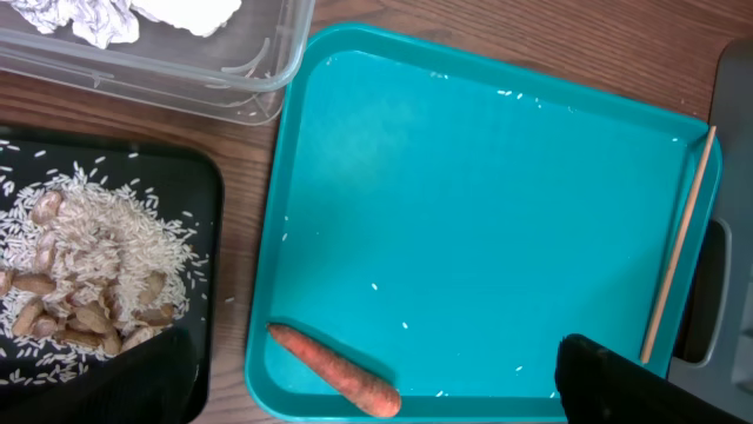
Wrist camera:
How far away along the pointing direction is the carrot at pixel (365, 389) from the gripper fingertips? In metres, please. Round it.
about 0.14m

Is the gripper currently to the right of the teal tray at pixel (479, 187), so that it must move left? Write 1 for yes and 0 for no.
0

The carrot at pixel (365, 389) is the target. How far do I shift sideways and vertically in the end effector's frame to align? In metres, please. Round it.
left 0.01m and down 0.18m

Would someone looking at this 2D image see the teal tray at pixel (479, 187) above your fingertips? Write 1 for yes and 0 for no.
1

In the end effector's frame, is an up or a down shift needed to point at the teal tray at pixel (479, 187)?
down

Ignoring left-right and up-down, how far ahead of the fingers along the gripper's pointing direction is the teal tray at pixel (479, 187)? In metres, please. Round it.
about 0.23m

